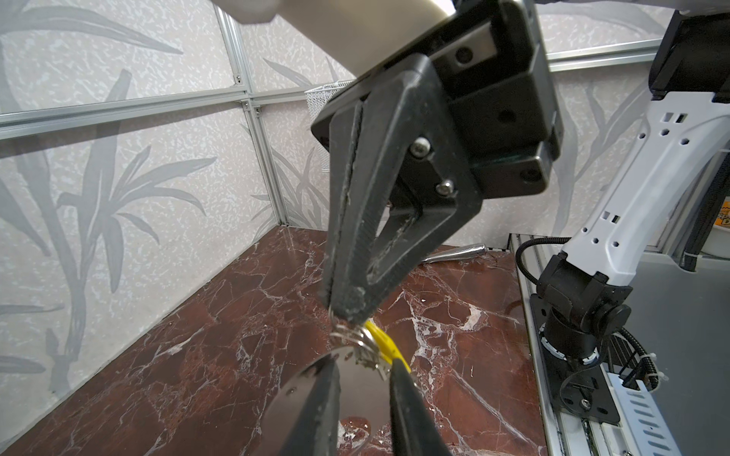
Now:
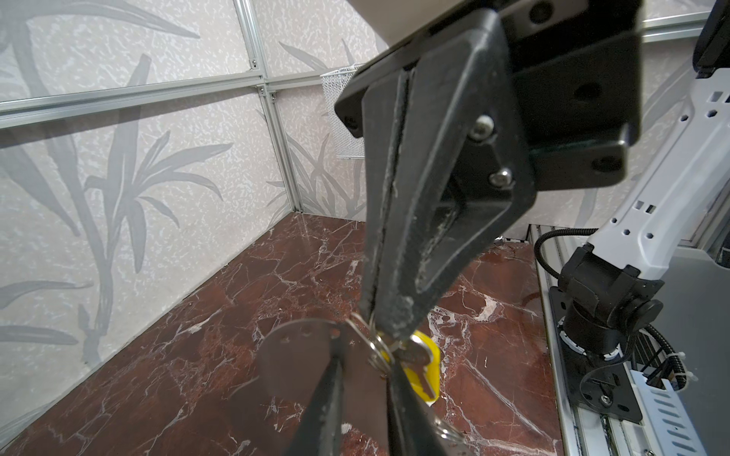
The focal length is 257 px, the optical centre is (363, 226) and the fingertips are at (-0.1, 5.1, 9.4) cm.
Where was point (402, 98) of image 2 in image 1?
[357, 124]
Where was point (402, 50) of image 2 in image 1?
[362, 83]
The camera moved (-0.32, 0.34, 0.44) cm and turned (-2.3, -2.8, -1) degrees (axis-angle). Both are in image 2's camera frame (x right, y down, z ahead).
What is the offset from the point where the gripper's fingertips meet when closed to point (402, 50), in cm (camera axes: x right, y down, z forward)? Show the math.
In image 1: (362, 83)
Lens distortion: small, but non-square pixels can throw off triangulation
Estimated depth ~ 10.1 cm
Right of the camera ~ 1.5 cm
Down from the camera ~ -6.5 cm
From the fingertips = (right, down, depth) - fingertips = (1.5, -6.5, 10.1) - (-0.1, 5.1, 9.4) = (1.6, -11.6, 0.7) cm
Between the fingers? no
